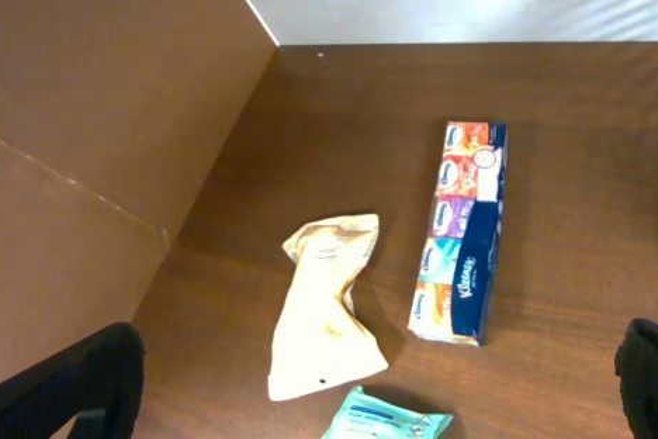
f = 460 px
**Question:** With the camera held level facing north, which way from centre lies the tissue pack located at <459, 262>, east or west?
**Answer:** east

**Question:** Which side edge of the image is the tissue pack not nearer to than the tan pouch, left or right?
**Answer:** left

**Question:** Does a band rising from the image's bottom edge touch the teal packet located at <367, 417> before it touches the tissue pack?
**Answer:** yes

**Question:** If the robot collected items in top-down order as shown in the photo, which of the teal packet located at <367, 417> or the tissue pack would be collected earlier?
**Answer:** the tissue pack

